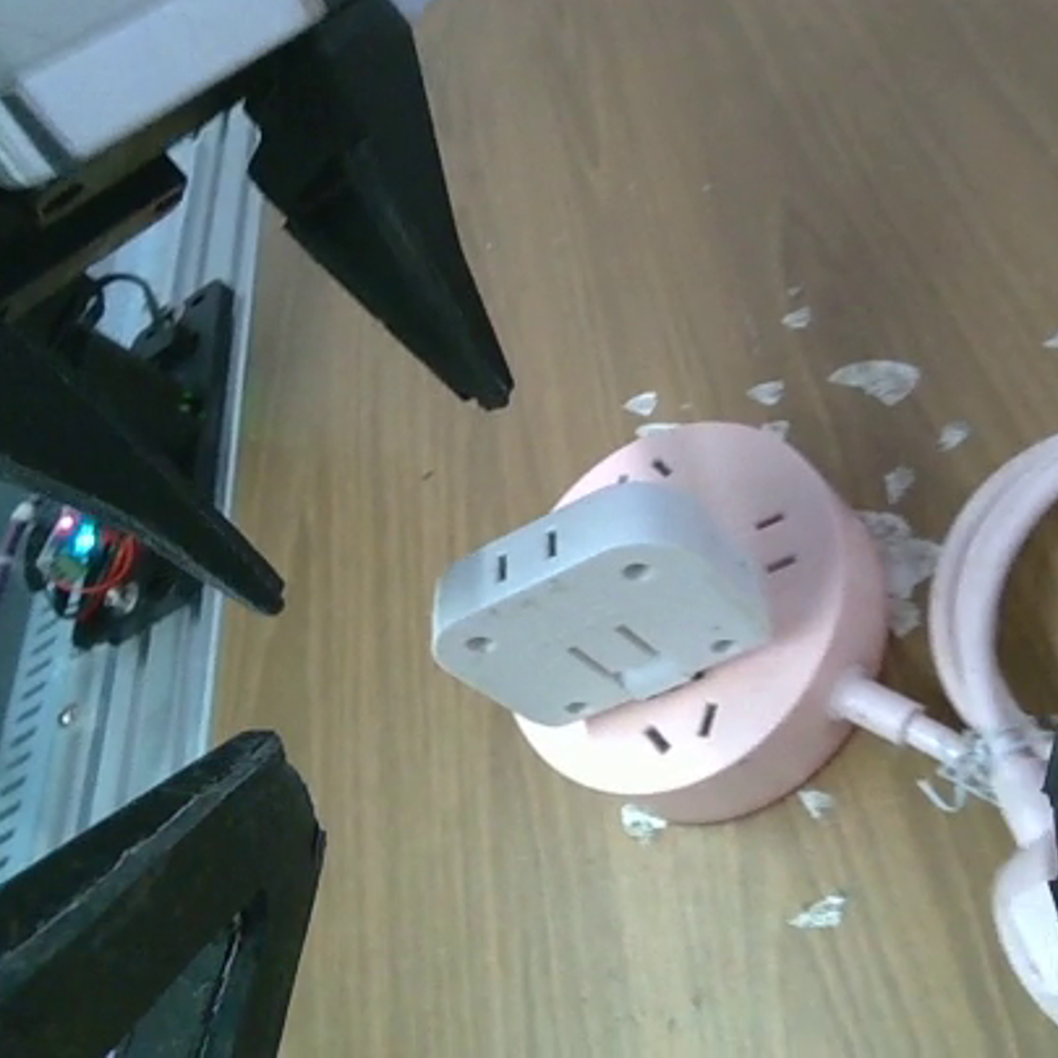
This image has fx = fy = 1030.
* **range the plug at pixel (602, 607) to the socket at pixel (711, 751):** 5 centimetres.
